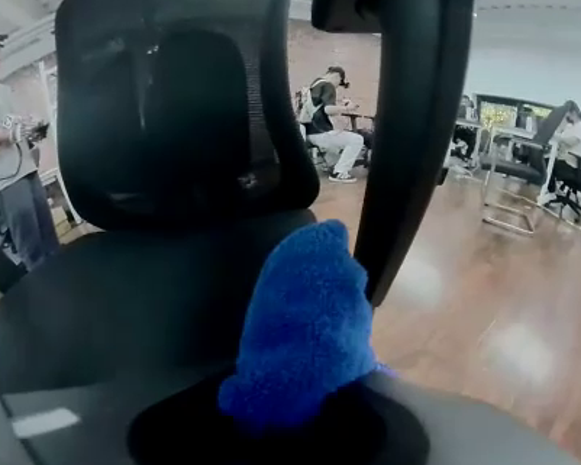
Point (x=84, y=164): more than 0.12 m from the lens or not? (yes/no)
yes
Point (x=180, y=116): more than 0.6 m from the lens or not? (yes/no)
no
Point (x=174, y=106): more than 0.2 m from the lens or not? (yes/no)
yes
Point (x=122, y=170): more than 0.6 m from the lens or not? (yes/no)
no
